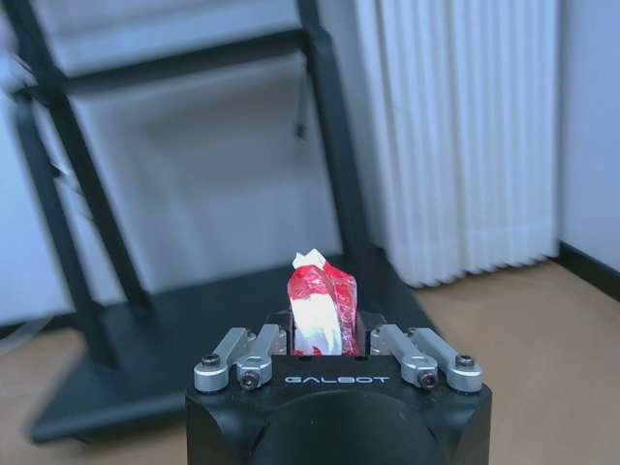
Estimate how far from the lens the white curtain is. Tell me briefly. 29.8in or so.
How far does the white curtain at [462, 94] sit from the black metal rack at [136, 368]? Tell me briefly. Roughly 32.5in.
